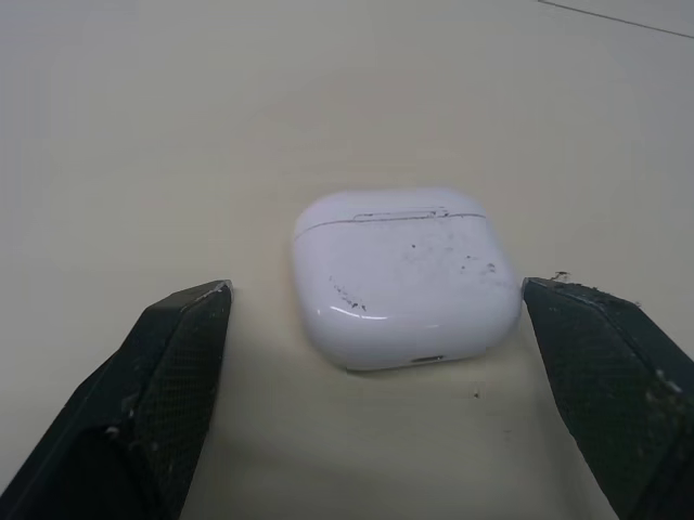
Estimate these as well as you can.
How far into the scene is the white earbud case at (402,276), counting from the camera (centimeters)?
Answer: 9.1 cm
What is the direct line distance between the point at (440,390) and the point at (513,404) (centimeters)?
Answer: 1.7 cm
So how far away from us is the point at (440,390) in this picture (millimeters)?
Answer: 97 mm
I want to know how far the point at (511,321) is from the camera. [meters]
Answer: 0.093 m
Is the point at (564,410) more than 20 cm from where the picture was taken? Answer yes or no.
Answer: No
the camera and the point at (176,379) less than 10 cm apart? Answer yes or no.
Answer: Yes
